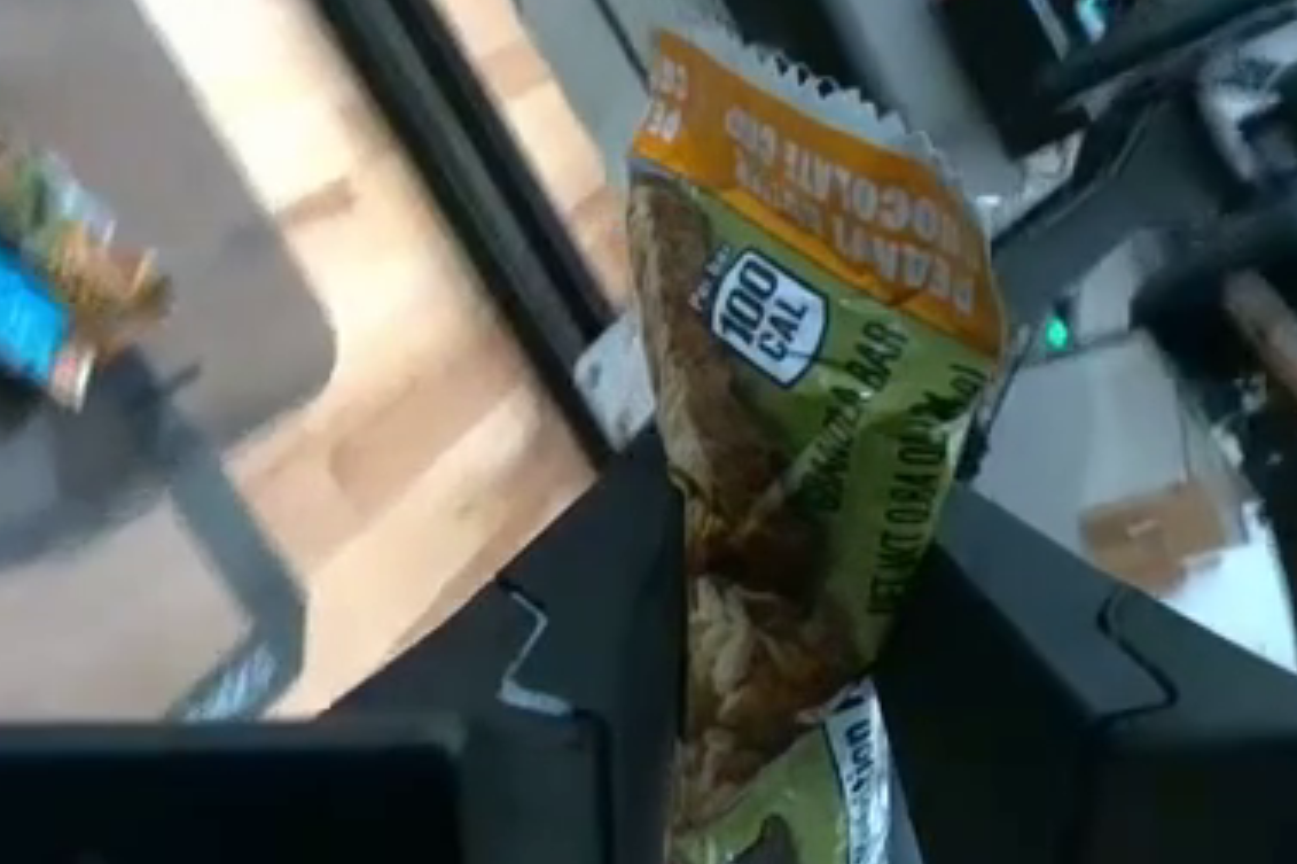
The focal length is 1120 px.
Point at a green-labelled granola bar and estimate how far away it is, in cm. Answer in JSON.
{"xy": [806, 407], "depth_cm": 8.2}
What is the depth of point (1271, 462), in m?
0.296
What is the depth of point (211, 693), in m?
0.370
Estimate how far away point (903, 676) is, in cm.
8.8
